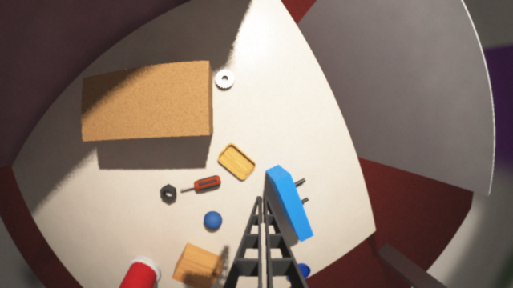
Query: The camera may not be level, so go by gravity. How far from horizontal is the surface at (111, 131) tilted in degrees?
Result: 0
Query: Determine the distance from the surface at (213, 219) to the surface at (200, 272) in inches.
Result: 5.5
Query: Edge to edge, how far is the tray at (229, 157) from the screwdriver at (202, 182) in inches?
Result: 0.9
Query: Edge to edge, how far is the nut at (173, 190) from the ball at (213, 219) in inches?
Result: 2.7
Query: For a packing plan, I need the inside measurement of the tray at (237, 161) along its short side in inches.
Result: 1.6
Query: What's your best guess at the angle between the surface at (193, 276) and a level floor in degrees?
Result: 4
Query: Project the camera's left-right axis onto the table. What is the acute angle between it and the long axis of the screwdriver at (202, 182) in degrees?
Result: 14
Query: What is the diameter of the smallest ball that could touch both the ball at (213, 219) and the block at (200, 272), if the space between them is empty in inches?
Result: 3.0
